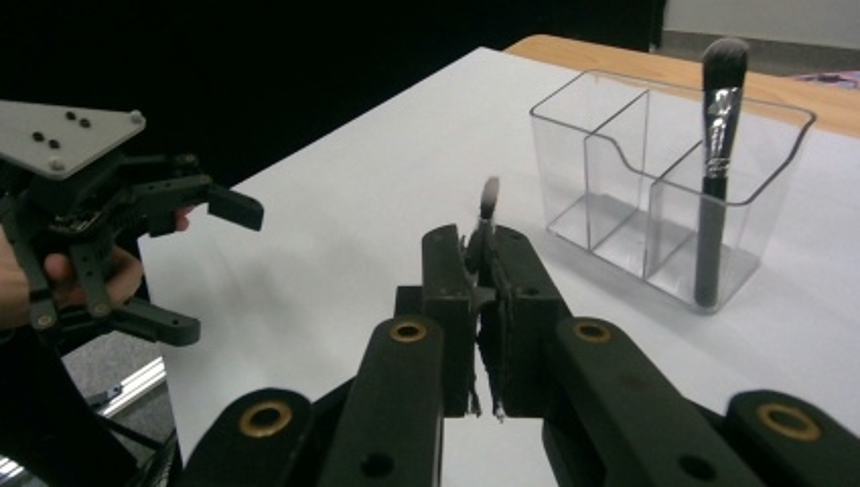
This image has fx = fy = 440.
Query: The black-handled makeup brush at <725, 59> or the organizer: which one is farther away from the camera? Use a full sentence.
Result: Depth comparison of the black-handled makeup brush at <725, 59> and the organizer: the farther is the organizer.
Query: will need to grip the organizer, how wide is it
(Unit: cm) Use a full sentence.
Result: The organizer measures 13.7 centimetres across.
